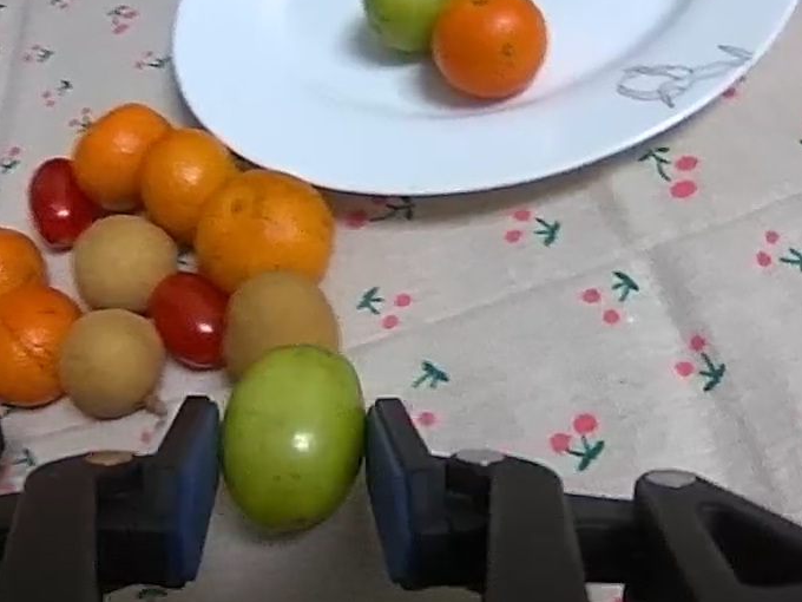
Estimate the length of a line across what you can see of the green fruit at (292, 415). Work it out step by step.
Actual span ≈ 3.2 cm
Endpoints: (292, 346), (292, 530)
Span in pixels = 530 - 346 = 184 px
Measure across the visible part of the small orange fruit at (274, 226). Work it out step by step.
Actual span ≈ 3.3 cm
Endpoints: (195, 238), (332, 218)
Span in pixels = sqrt((332 - 195)^2 + (238 - 218)^2) = 138 px
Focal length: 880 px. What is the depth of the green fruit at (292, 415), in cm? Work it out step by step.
Depth = focal length * actual span / span in pixels = 880 * 3.2 / 184 = 15.3 cm
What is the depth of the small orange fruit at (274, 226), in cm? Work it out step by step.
Depth = focal length * actual span / span in pixels = 880 * 3.3 / 138 = 21.0 cm
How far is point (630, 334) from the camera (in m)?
0.176
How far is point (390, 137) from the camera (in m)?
0.229
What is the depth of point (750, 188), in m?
0.185
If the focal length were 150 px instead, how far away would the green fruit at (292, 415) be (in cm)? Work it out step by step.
Depth = focal length * actual span / span in pixels = 150 * 3.2 / 184 = 2.6 cm
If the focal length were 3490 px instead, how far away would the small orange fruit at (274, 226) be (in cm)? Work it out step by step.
Depth = focal length * actual span / span in pixels = 3490 * 3.3 / 138 = 83.5 cm
